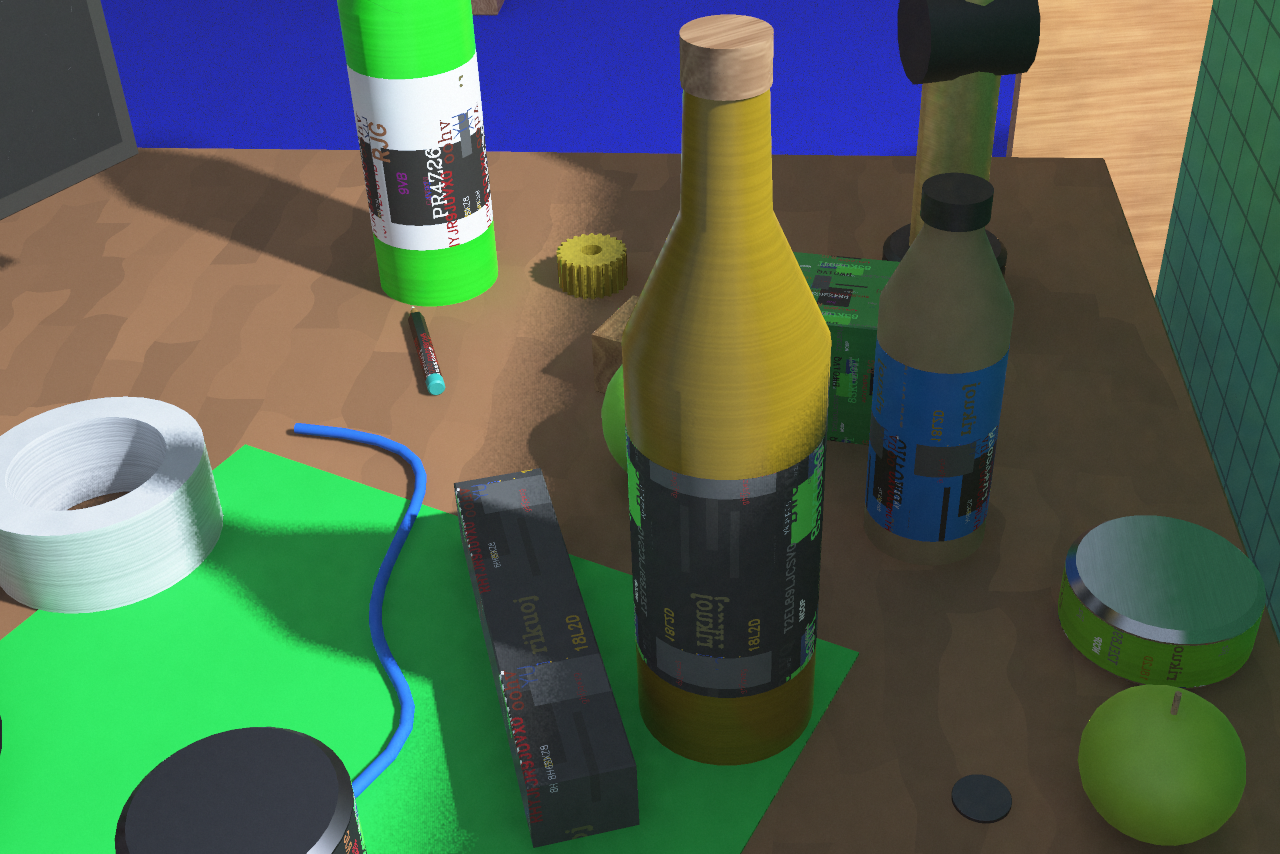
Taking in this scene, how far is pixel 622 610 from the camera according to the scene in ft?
2.28

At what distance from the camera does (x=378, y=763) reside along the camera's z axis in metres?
0.62

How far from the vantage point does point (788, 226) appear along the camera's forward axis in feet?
3.28

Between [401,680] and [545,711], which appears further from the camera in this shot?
[401,680]

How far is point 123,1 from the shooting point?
11.121 feet

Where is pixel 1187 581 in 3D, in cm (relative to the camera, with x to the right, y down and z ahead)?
(24.0, 6.8, 64.9)

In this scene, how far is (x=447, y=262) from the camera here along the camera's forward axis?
35.95 inches

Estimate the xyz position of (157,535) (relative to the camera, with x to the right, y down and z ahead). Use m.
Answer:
(-0.228, 0.051, 0.701)

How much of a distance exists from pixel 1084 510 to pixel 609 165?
479mm

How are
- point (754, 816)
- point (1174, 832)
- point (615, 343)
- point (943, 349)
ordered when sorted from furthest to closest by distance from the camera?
point (615, 343) > point (943, 349) > point (754, 816) > point (1174, 832)

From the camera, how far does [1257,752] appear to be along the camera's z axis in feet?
2.02

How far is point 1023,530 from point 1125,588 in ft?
0.30

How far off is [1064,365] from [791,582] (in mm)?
353

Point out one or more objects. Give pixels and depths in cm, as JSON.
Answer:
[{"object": "can", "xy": [1160, 601], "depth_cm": 63.9}]

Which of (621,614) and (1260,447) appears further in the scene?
(1260,447)

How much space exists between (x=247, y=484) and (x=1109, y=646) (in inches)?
17.29

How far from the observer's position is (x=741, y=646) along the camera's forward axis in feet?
1.89

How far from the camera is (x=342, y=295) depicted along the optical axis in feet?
3.10
